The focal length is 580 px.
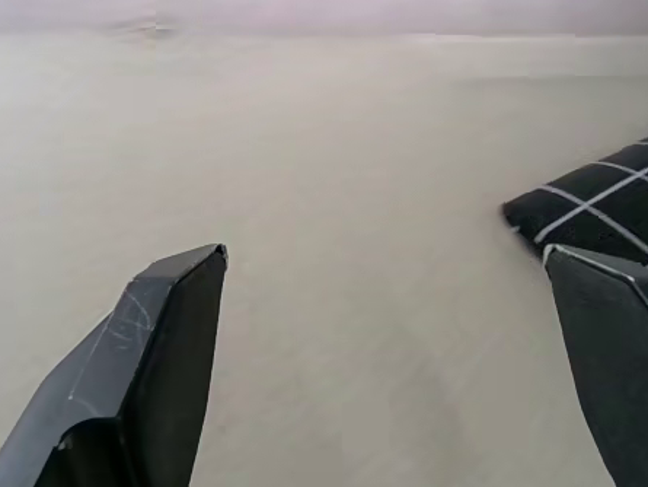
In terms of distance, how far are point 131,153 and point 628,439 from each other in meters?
0.18

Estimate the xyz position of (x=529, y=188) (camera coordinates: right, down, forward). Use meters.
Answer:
(0.085, -0.023, 0.234)

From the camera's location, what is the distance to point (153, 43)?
27.0cm

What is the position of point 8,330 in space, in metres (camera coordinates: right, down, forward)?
(-0.084, 0.023, 0.154)

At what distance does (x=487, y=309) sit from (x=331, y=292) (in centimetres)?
5.2

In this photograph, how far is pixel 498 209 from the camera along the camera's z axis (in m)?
0.22

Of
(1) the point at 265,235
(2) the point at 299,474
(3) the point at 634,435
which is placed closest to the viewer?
(3) the point at 634,435

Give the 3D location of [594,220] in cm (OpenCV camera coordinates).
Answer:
(9.8, -0.8, 20.3)

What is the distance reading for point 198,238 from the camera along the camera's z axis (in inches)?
7.32

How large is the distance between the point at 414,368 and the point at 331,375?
0.081 feet

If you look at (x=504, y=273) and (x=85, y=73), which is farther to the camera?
(x=85, y=73)

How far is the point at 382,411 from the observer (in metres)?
0.15

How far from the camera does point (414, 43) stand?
0.32m

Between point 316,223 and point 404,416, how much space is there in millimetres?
74

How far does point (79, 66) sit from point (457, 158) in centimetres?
16.6

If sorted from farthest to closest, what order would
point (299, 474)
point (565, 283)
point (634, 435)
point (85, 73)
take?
1. point (85, 73)
2. point (299, 474)
3. point (565, 283)
4. point (634, 435)

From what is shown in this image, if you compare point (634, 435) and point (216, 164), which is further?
point (216, 164)

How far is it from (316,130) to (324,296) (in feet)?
0.29

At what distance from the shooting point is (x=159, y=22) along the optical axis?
0.28 metres

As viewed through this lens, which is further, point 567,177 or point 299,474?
point 567,177

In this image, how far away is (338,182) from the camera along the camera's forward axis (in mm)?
218

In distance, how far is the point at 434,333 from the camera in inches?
6.90

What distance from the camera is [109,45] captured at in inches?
10.27
